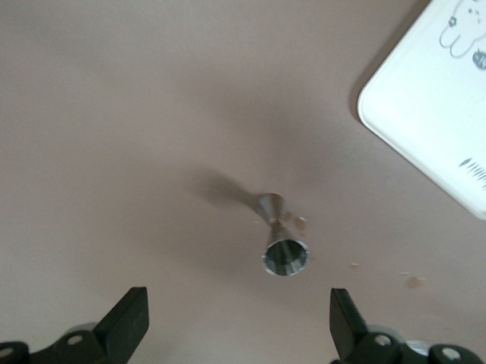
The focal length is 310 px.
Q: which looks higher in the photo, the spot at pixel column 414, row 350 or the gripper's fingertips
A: In the photo, the gripper's fingertips appear higher than the spot at pixel column 414, row 350.
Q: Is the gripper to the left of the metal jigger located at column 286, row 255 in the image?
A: Yes.
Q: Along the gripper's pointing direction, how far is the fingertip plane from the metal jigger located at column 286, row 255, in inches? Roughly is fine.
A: About 7 inches.
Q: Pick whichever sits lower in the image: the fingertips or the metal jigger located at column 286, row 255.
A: The fingertips are lower in the image.
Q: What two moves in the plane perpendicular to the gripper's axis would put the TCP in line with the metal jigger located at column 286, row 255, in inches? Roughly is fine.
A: 2 inches to the right, then 1 inch down.
